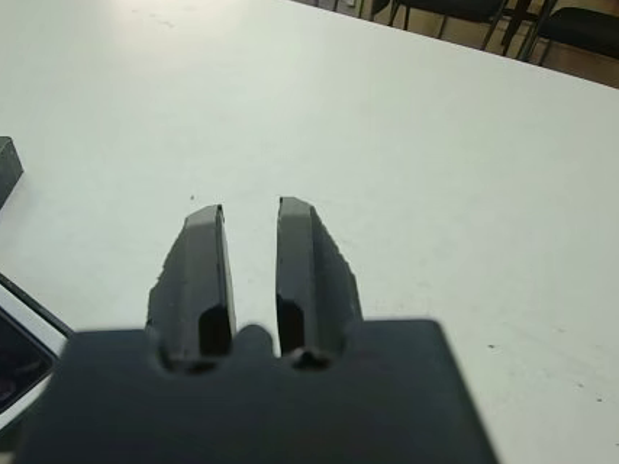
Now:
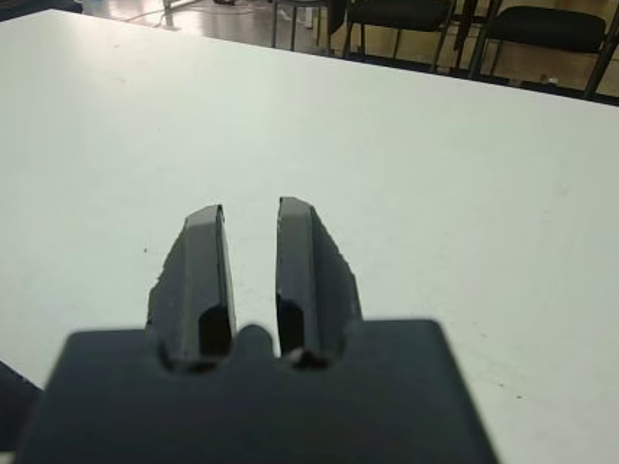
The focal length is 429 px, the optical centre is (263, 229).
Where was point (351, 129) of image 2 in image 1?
[407, 101]
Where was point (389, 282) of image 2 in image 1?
[446, 261]
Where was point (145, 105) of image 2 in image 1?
[189, 52]
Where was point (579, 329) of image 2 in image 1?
out of view
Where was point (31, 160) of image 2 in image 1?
[67, 92]
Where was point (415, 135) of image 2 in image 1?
[475, 115]
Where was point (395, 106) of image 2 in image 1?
[454, 83]
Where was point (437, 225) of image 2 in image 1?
[498, 209]
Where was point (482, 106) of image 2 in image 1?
[547, 94]
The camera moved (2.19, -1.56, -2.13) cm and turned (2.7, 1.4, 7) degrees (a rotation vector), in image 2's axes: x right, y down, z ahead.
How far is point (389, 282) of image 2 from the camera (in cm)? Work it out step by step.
Match in image 1: (446, 261)
Lens distortion: small
With the camera's turn undone = (446, 261) rotated by (-2.7, -1.4, -7) degrees = (438, 259)
Parallax in x = 438 - 389 = 49 px
Pixels from centre = 438 - 263 = 175 px
Depth = (focal length * move right - pixels from centre * move ahead) / parallax = (429 * 2.19 - 175 * (-2.13)) / 49 = (939.51 - (-372.75)) / 49 = 1312.26 / 49 = 26.8 cm
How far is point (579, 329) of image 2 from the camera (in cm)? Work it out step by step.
Match in image 1: out of view, so can't triangulate
Depth: about 23.9 cm
